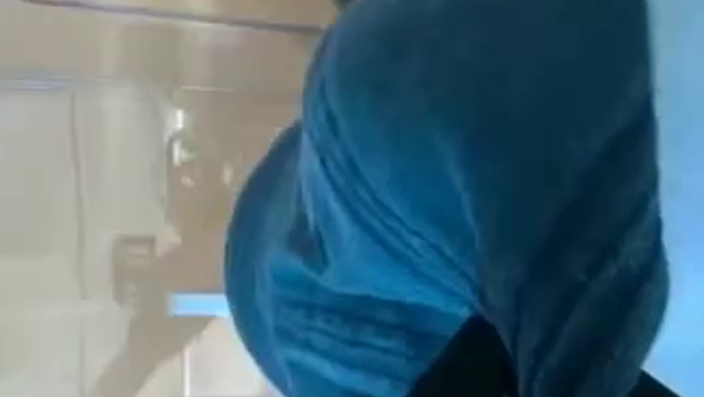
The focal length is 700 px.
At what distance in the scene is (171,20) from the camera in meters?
0.308

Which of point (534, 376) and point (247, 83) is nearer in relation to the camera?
point (534, 376)

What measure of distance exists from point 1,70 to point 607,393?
285mm

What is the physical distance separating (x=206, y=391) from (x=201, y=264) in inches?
2.17

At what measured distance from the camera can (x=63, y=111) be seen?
0.299 meters

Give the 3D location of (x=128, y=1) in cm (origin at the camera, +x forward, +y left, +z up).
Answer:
(30.4, 9.0, 8.0)

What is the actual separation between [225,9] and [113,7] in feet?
0.145

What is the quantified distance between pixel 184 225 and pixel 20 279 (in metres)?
0.066

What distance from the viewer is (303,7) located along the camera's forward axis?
0.318 metres

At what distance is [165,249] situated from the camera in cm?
30.6

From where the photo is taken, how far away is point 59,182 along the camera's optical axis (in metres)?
0.298

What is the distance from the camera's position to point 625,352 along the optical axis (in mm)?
67

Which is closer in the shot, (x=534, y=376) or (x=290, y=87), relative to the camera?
(x=534, y=376)

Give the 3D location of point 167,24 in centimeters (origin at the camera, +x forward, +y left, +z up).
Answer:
(30.7, 7.5, 7.2)

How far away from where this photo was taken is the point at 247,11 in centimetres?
31.4

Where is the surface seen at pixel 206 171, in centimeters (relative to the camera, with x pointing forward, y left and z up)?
(30.9, 6.1, 1.1)

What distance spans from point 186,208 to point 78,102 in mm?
59

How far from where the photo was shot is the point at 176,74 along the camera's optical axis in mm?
308

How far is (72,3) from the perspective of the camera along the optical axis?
0.300 m

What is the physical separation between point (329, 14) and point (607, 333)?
273 millimetres
